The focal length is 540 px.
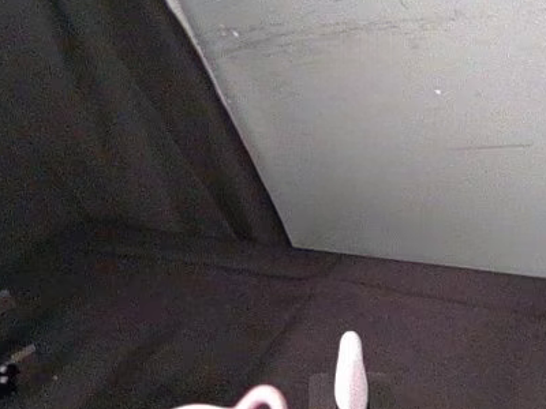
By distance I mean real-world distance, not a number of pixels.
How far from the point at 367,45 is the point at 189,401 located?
1.722 feet

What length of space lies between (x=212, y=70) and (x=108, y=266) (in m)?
0.406

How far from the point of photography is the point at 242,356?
1.627ft

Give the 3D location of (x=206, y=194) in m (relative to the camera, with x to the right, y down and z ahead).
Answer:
(-0.126, -0.020, 1.050)

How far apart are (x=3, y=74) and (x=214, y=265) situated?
49.1cm

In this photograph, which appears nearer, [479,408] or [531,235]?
[479,408]

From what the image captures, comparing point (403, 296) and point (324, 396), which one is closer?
point (324, 396)

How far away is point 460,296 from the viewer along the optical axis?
0.440m

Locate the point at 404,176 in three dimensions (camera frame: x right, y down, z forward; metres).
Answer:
(0.213, -0.045, 0.854)

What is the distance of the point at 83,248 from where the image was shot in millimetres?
863

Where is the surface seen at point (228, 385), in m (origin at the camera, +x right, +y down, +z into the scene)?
(-0.038, 0.156, 0.472)

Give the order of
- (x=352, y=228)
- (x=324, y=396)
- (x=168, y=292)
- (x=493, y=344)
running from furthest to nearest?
1. (x=352, y=228)
2. (x=168, y=292)
3. (x=493, y=344)
4. (x=324, y=396)

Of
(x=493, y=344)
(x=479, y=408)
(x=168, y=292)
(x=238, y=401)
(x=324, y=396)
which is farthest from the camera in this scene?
(x=168, y=292)

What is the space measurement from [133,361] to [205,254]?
16.5 centimetres

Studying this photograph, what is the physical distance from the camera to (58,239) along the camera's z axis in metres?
0.942

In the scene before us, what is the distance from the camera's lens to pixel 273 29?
833 millimetres

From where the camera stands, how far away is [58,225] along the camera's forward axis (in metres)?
0.974

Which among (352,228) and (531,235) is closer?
(531,235)

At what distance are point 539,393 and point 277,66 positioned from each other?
66.1 cm

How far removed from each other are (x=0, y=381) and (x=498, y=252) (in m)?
0.698

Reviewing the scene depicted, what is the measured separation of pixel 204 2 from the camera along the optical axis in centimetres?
88.8

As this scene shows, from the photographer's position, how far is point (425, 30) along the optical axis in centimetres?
68.2

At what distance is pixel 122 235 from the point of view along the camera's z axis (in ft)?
2.767
